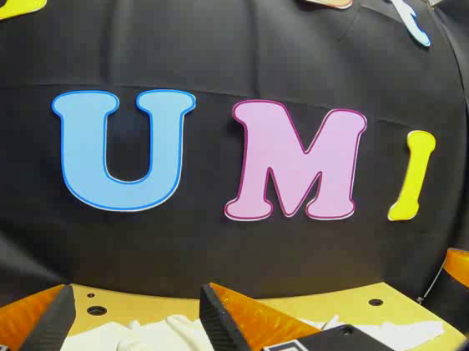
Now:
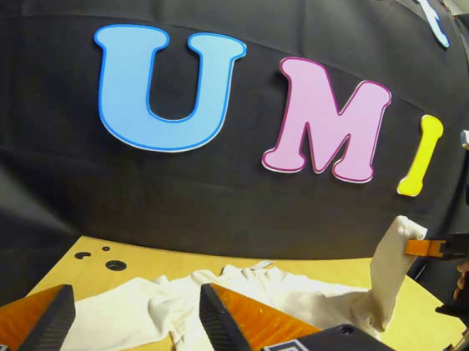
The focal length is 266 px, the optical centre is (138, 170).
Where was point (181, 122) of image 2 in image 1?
[139, 183]
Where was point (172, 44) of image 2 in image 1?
[122, 106]
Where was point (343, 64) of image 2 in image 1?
[305, 96]
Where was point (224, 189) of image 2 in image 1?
[191, 239]
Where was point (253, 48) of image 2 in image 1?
[203, 98]
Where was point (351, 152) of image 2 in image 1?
[325, 189]
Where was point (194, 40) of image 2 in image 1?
[142, 99]
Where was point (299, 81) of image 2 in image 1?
[255, 126]
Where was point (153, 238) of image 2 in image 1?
[133, 286]
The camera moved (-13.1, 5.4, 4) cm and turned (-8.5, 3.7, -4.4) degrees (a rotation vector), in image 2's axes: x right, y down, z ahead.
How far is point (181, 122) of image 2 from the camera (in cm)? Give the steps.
Same point in image 1: (139, 183)
Lens distortion: too large to triangulate
Depth ≈ 57.6 cm
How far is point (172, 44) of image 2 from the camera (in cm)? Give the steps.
Same point in image 1: (122, 106)
Lens distortion: too large to triangulate
Depth ≈ 52.7 cm
